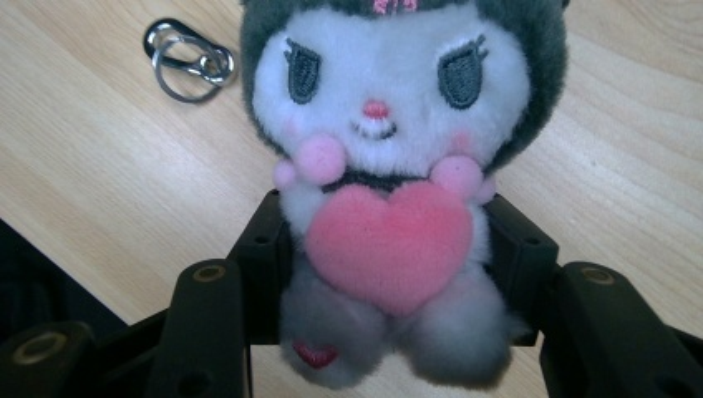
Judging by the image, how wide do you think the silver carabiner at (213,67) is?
About 32mm

